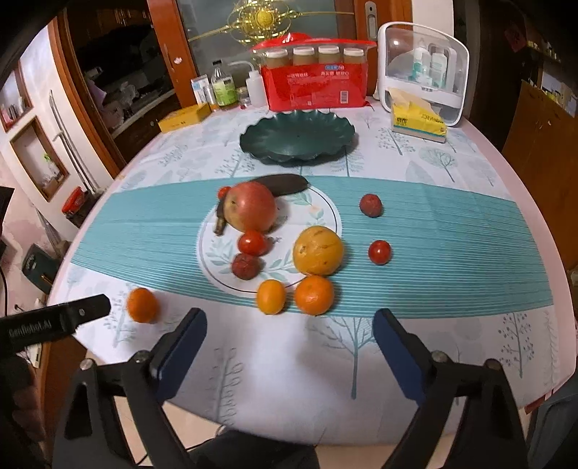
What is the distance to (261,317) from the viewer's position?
231 mm

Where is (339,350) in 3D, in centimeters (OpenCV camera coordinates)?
(5.0, 10.2, 20.0)

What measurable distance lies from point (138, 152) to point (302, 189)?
1.57m

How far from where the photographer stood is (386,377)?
0.575 feet

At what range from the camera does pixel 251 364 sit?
20.2 cm

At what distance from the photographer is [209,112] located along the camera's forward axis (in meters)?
0.66

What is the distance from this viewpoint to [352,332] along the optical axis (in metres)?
0.21

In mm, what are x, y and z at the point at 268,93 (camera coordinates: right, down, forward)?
(-59, -439, 513)

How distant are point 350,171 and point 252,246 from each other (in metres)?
0.22

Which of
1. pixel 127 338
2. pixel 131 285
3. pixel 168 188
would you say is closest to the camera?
pixel 127 338

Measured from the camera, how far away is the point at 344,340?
0.674 ft

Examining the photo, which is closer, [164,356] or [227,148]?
[164,356]

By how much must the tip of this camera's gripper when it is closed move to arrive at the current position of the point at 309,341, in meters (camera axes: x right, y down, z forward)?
(0.019, 0.058, 0.081)

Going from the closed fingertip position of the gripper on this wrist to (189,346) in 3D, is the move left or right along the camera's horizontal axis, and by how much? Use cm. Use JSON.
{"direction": "left", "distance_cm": 4.7}

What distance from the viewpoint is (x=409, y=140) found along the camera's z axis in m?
0.41

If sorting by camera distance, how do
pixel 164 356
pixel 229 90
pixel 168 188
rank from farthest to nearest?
pixel 229 90, pixel 168 188, pixel 164 356

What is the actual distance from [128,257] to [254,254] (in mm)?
243

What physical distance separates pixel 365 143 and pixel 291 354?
0.41m

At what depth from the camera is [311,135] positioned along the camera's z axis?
43.5cm

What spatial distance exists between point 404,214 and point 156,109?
1.96 m

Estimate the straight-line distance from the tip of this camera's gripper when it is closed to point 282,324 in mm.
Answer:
105

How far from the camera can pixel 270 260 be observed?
273mm

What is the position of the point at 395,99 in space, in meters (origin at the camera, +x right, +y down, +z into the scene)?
(0.255, -0.360, 0.398)

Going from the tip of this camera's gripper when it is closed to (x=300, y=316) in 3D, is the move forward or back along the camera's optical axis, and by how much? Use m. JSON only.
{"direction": "forward", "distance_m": 0.098}

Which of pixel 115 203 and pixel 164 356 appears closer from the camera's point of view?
pixel 164 356

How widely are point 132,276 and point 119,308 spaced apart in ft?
0.19

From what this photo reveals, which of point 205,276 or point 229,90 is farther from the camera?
point 229,90
